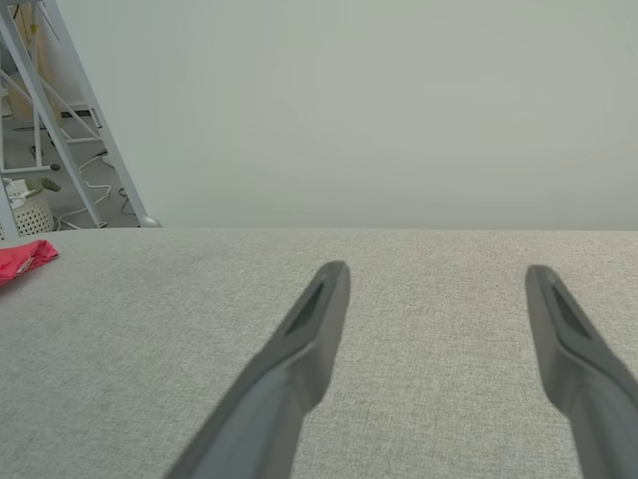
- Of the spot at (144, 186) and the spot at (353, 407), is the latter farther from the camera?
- nope
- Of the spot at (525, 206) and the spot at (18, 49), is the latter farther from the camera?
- yep
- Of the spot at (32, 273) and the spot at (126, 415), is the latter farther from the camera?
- nope
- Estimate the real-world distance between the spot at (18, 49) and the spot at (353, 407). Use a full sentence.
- A straight line from the spot at (18, 49) to the spot at (353, 407) would be 61 in long.
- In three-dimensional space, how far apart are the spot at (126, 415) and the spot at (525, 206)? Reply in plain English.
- Straight-line distance, the spot at (126, 415) to the spot at (525, 206): 21 in.
